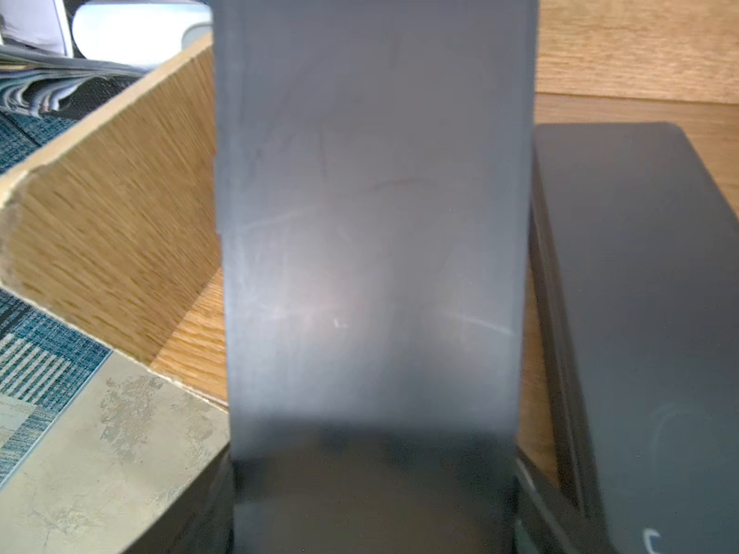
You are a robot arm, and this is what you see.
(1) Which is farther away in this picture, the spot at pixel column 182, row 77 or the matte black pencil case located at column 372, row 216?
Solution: the spot at pixel column 182, row 77
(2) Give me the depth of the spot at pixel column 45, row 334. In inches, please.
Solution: 20 inches
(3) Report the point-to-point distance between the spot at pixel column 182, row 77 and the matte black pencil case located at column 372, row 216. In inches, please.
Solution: 5 inches
